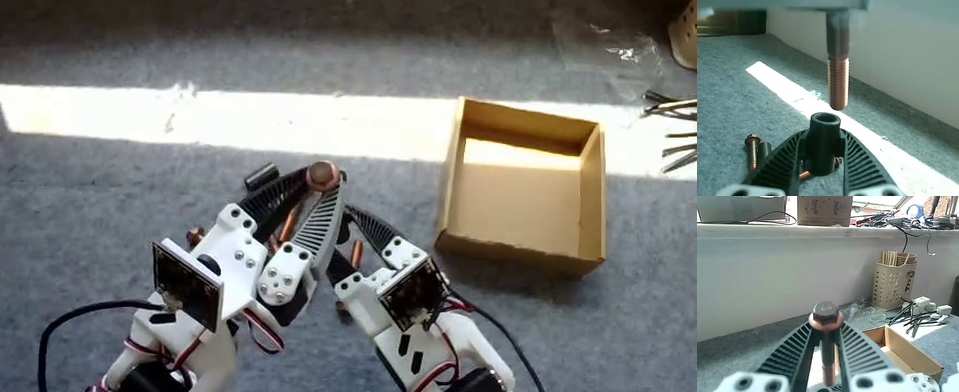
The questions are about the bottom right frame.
Where along the depth axis is the copper-coloured bolt at (828, 360), counting from the camera? Answer in a sentence. The copper-coloured bolt at (828, 360) appears at a camera distance of 12.1 cm.
Tell me the distance between the copper-coloured bolt at (828, 360) and the spot at (720, 243). Answer in a sentence. The 3D distance between the copper-coloured bolt at (828, 360) and the spot at (720, 243) comes to 40.0 cm.
am i right that the spot at (775, 314) is further from camera than the spot at (843, 363) yes
distance from camera to the spot at (774, 248)? Answer in a sentence. In this image, the depth of the spot at (774, 248) is roughly 47.3 cm.
How do the spot at (912, 306) and the spot at (720, 243) compare, which is closer to the camera? Answer in a sentence. Of the two, the spot at (912, 306) and the spot at (720, 243), the one nearest the camera is the spot at (720, 243).
How far does the spot at (880, 296) lie from the point of view of this shot? Answer in a sentence. The z-distance from the camera to the spot at (880, 296) is 63.4 cm.
What's the length of the vector from the spot at (843, 363) to the spot at (880, 296)? Answer in a sentence. The vector from the spot at (843, 363) to the spot at (880, 296) has a length of 57.0 cm.
